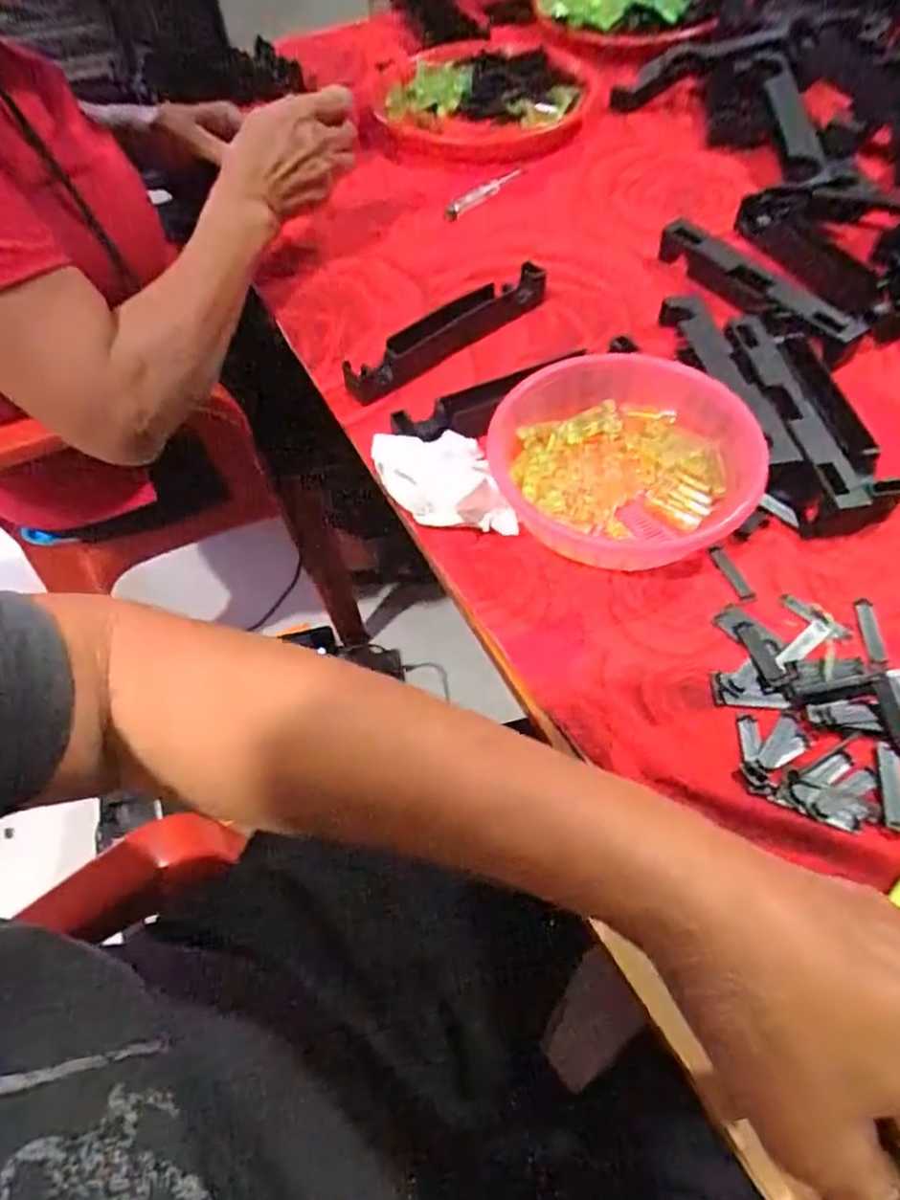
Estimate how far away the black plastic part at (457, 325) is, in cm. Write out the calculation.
Edge pixels: (347, 390), (546, 274)
True span ≈ 18.9 cm
Span in pixels = sqrt((546 - 347)^2 + (390 - 274)^2) = 230 px
Focal length ≈ 670 px
Depth = focal length * true span / span in pixels = 670 * 18.9 / 230 = 55.1 cm
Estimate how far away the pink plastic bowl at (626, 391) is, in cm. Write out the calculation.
Edge pixels: (487, 461), (769, 461)
True span ≈ 18.9 cm
Span in pixels = 769 - 487 = 282 px
Depth = focal length * true span / span in pixels = 670 * 18.9 / 282 = 44.9 cm
